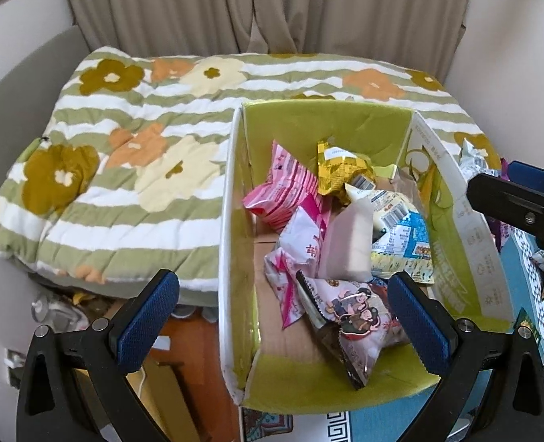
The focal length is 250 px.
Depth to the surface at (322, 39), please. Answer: 1016mm
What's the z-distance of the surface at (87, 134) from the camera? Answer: 623mm
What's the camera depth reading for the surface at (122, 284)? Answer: 502mm
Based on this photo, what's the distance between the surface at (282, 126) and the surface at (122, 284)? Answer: 506mm
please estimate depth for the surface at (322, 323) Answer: 190mm
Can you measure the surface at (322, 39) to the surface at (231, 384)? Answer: 1400mm
